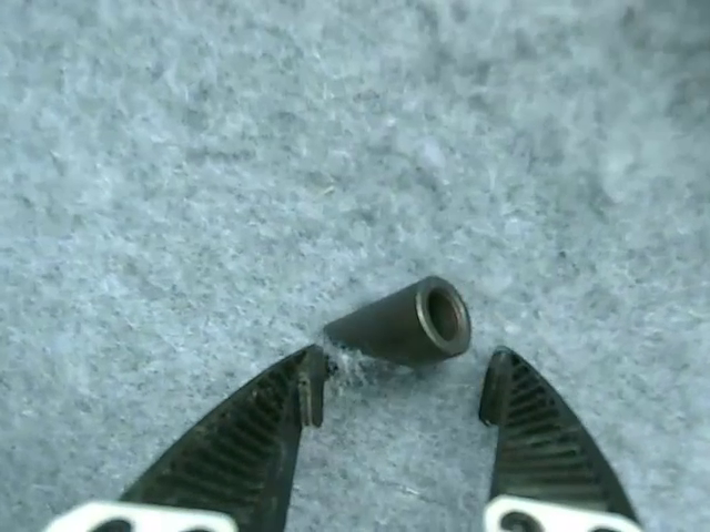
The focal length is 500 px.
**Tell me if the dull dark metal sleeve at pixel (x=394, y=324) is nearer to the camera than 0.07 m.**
no

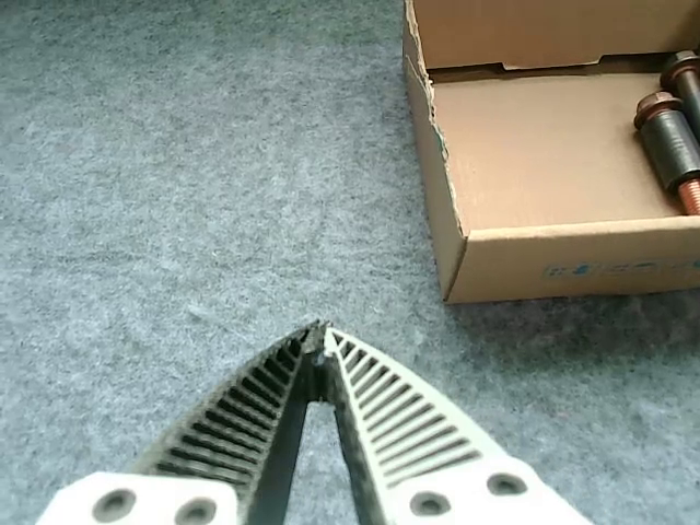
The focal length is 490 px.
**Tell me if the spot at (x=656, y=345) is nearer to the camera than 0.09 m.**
no

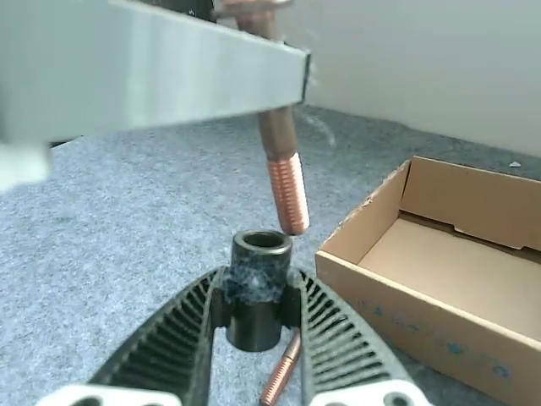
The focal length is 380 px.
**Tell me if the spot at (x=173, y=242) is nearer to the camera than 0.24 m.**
no

